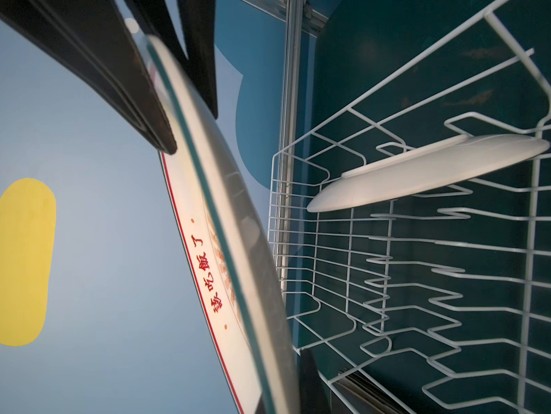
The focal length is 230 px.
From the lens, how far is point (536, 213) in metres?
0.19

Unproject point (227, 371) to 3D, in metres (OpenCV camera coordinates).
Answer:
(-0.036, 0.116, 0.170)

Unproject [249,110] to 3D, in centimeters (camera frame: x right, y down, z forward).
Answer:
(-5.7, -20.3, 54.6)

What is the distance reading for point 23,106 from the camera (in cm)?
40.3

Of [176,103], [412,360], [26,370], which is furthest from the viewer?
[26,370]

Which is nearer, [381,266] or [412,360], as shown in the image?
[412,360]

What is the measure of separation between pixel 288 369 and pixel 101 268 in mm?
469

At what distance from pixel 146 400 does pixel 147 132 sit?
538 millimetres

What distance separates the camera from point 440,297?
25.2 centimetres

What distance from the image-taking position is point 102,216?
1.397 ft

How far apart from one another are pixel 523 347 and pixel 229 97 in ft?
1.91

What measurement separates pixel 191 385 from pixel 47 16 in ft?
1.84

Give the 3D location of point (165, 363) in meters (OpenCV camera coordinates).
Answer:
(-0.213, 0.285, 0.447)

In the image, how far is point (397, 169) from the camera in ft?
0.51

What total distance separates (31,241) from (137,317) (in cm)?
19.8

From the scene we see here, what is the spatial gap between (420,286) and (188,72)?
0.32 meters

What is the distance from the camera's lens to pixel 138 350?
1.414 feet

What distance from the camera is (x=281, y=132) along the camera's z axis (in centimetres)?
53.6

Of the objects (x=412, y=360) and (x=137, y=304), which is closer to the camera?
(x=412, y=360)

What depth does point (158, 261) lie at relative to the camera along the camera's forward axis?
454 mm

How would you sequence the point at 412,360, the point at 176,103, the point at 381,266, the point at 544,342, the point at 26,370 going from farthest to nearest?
the point at 26,370 → the point at 381,266 → the point at 412,360 → the point at 544,342 → the point at 176,103

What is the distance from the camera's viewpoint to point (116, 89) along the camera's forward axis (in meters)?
0.08
